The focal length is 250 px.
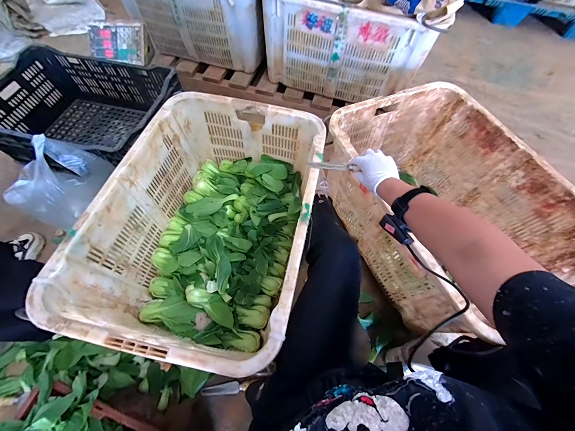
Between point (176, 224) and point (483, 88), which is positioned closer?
point (176, 224)

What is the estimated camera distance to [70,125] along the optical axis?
3.329 ft

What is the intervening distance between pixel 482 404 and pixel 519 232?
764 mm

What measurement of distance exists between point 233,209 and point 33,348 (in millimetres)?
667

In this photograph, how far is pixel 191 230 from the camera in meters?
0.80

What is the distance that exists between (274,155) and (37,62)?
3.178 feet

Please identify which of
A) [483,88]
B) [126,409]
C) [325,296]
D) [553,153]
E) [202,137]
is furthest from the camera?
[483,88]

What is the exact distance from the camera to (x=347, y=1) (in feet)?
2.57

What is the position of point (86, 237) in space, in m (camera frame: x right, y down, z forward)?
(-0.435, 0.047, 0.537)

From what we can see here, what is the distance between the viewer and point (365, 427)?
0.698ft

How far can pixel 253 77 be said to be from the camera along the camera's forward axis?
1.18 meters

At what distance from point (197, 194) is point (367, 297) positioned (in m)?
0.68

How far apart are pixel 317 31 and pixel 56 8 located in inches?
72.41

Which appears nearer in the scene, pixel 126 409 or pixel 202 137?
pixel 126 409

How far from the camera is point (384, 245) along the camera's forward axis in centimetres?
69.6

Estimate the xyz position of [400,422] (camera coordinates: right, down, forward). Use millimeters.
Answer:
(99, 181, 216)

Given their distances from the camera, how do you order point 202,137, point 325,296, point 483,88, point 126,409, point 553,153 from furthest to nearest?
1. point 483,88
2. point 553,153
3. point 202,137
4. point 126,409
5. point 325,296

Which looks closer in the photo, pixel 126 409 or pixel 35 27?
pixel 126 409

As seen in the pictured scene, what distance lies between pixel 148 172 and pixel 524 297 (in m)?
0.79

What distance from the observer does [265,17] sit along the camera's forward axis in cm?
90.2

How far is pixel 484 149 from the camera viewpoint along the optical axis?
0.77 meters

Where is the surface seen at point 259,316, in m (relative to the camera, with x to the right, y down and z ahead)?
(-0.084, 0.297, 0.732)

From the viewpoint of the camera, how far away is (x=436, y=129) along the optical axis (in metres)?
0.89
